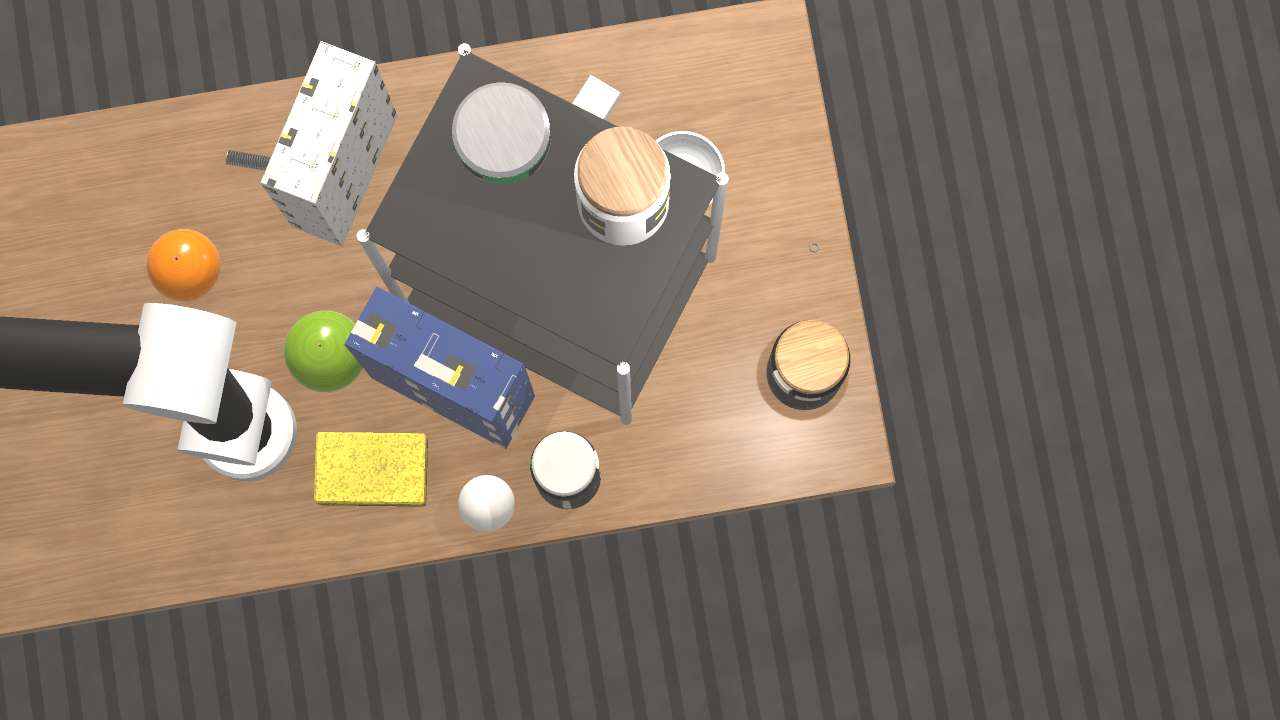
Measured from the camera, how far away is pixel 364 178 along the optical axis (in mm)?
2351

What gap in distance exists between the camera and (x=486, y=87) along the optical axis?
2.00 metres

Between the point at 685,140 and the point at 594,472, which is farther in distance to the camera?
the point at 685,140

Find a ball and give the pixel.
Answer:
(486, 503)

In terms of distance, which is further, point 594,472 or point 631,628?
point 631,628

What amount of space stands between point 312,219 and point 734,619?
94.5 centimetres

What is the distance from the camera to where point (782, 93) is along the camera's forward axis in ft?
7.87

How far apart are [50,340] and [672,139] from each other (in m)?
0.77

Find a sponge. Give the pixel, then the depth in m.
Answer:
(371, 469), 2.310 m

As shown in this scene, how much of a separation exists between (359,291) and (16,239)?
1.182ft

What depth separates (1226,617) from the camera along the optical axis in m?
2.96

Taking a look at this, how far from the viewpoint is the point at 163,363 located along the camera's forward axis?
180.7 cm

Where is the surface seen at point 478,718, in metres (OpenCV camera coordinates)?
(-0.207, 0.459, 2.940)

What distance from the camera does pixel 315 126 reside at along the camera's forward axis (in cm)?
218.5

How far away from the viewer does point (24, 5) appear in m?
3.08

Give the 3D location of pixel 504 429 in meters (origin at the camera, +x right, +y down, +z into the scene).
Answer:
(-0.132, 0.068, 2.242)

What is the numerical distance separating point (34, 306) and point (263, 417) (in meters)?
0.33

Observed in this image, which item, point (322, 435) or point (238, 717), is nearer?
point (322, 435)

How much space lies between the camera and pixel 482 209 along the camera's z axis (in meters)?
2.02
